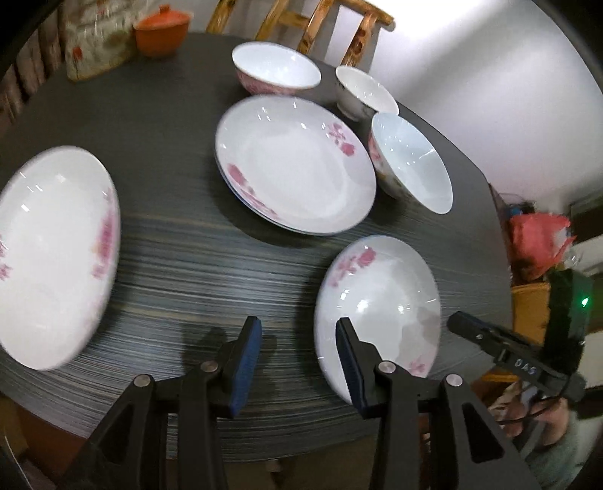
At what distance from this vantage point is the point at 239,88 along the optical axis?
0.231 m

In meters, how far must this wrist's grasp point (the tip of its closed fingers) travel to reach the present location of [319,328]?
0.047

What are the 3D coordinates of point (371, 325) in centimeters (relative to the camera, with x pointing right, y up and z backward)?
(7.5, -6.6, -22.0)

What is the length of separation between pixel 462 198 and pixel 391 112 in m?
0.277

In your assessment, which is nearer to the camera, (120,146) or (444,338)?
(120,146)

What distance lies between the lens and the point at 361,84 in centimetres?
27.8

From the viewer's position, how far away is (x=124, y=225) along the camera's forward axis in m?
0.153

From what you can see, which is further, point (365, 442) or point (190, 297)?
point (365, 442)

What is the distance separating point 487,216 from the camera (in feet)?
1.549

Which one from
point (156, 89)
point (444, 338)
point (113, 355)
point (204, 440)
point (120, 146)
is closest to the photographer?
point (204, 440)

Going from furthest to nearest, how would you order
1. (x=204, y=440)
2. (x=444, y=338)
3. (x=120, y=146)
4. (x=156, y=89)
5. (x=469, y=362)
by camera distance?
(x=469, y=362)
(x=444, y=338)
(x=156, y=89)
(x=120, y=146)
(x=204, y=440)

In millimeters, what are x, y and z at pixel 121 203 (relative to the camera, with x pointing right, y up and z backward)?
(-153, 49, -154)

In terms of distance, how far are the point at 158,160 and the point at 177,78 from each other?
14.3 centimetres

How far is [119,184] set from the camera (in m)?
0.155

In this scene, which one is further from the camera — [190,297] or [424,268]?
[424,268]

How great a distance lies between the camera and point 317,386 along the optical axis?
0.189m

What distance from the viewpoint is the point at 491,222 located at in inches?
18.94

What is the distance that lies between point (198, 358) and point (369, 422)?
19.3cm

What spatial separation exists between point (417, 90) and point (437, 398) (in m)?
0.786

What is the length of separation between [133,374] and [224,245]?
0.438 feet

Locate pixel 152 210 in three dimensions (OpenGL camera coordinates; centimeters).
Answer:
(-12.3, 4.2, -16.5)

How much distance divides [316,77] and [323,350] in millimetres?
302

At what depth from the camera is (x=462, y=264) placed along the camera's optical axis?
0.339 metres

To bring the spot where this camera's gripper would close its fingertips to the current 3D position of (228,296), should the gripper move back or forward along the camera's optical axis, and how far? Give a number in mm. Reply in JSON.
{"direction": "forward", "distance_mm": 47}

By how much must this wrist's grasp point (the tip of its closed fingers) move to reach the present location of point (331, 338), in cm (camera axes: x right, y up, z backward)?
(2.8, -3.1, -5.5)

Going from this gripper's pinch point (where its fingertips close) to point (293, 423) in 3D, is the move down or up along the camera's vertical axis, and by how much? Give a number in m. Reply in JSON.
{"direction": "down", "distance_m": 0.113}

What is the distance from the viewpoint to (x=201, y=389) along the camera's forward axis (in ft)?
0.199
